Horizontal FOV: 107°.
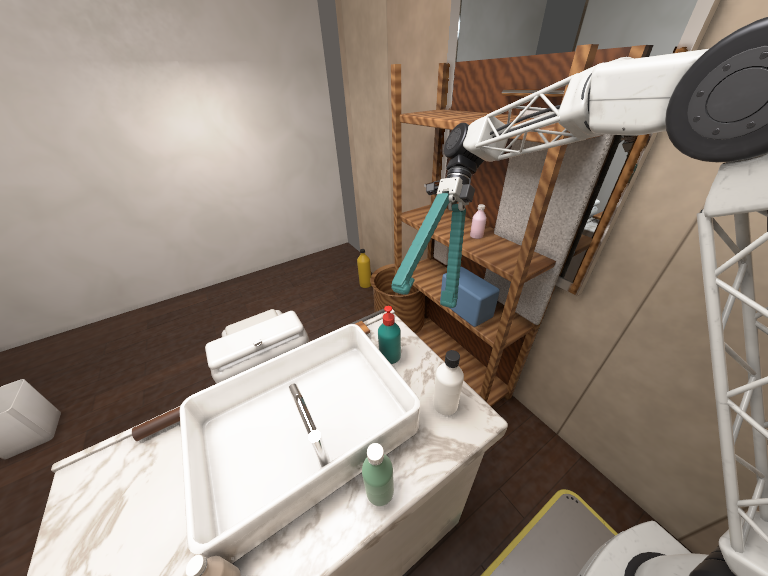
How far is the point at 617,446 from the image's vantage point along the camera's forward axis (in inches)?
47.31

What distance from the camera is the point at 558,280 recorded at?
113.1 cm

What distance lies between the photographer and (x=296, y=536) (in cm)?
55.3

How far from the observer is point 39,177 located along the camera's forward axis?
1.786m

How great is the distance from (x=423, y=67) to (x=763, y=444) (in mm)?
1641

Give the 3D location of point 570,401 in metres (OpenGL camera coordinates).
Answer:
(0.868, -0.529, -1.324)

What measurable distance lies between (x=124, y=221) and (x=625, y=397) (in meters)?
3.173

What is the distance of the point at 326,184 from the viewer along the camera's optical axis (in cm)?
280.8

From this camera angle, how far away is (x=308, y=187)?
2.727 metres

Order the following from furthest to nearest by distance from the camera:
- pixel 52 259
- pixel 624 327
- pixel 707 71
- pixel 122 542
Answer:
1. pixel 52 259
2. pixel 624 327
3. pixel 122 542
4. pixel 707 71

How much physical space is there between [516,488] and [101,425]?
221.4 cm

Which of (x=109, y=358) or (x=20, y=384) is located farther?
(x=109, y=358)

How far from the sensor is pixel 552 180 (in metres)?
0.771

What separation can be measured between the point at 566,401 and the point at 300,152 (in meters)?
2.657

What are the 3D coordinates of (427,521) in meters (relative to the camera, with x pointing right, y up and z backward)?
(0.129, -0.691, -0.841)

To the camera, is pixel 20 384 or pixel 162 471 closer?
pixel 162 471

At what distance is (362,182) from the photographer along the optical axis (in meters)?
2.278

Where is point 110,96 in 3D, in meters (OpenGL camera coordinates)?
(-1.715, 1.201, -1.782)

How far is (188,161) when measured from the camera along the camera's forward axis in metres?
2.144

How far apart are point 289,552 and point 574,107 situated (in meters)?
0.916

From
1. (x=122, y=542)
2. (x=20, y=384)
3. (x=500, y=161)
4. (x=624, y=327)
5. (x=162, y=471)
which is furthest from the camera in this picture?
(x=20, y=384)

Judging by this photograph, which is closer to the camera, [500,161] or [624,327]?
[624,327]

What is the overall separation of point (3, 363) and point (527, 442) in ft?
11.337
